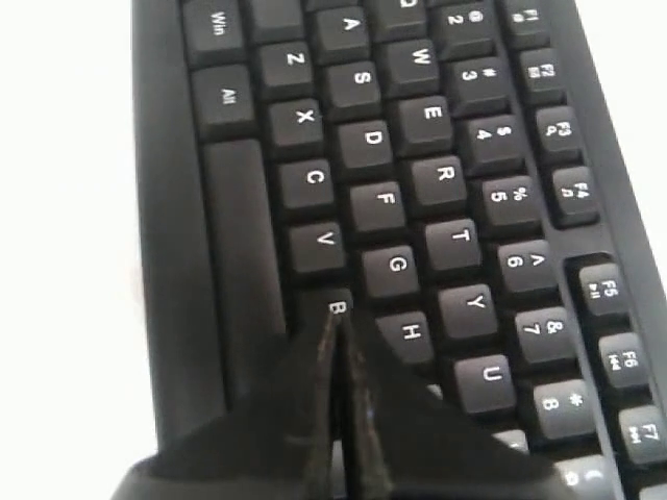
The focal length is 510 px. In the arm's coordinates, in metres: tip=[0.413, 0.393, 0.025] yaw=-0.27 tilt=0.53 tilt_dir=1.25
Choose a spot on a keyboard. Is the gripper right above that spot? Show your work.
Keyboard: pixel (409, 160)
Spot straight below the gripper: (335, 367)
Gap right in the image ≈ 0.020 m
Gap up in the image ≈ 0.058 m
Image right, in the arm's axes = (cos(yaw), sin(yaw)) = (cos(-0.27), sin(-0.27)) = (0.964, -0.267)
Image up, in the arm's axes = (-sin(yaw), cos(yaw)) = (0.267, 0.964)
Move = gap right × image right + gap up × image up = 0.020 × (0.964, -0.267) + 0.058 × (0.267, 0.964) = (0.035, 0.051) m
Goal = tip + move = (0.413, 0.393) + (0.035, 0.051) = (0.448, 0.444) m
Distance to move = √(0.035² + 0.051²) = 0.062 m
Lined up (within 0.02 m)? 0.062 ≥ 0.02, so no
